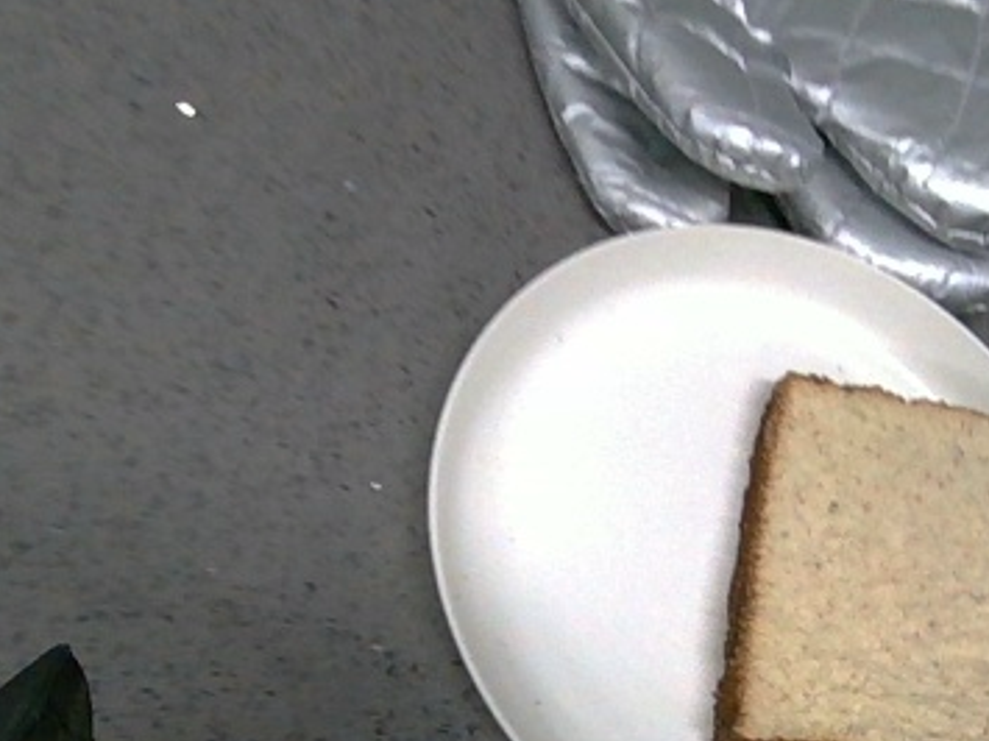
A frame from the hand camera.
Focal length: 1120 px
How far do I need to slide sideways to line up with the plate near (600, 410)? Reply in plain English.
Around 3.6 cm to the right.
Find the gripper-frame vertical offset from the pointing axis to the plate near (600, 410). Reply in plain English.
The gripper's vertical error to the plate near (600, 410), expressed in its own frame, is 7.3 cm down.
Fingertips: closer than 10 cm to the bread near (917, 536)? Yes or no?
No
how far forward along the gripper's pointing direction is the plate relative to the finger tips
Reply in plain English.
20.0 cm forward.
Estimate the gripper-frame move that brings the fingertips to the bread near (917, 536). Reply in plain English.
Move 11.5 cm to the right, 9.1 cm down and 16.3 cm forward.
